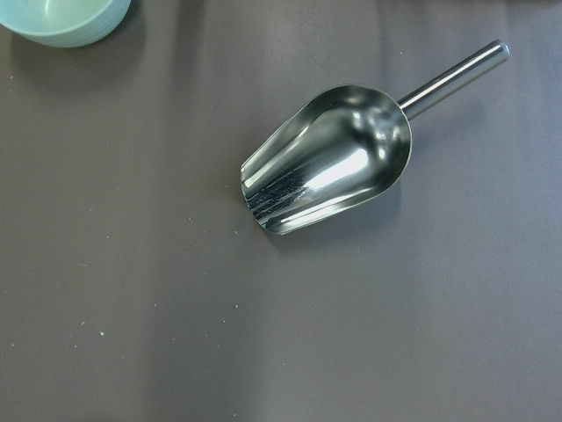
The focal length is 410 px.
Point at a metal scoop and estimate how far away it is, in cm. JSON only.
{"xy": [342, 149], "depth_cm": 33.6}
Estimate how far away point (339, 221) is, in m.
0.35
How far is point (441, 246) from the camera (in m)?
0.34
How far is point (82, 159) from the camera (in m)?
0.37
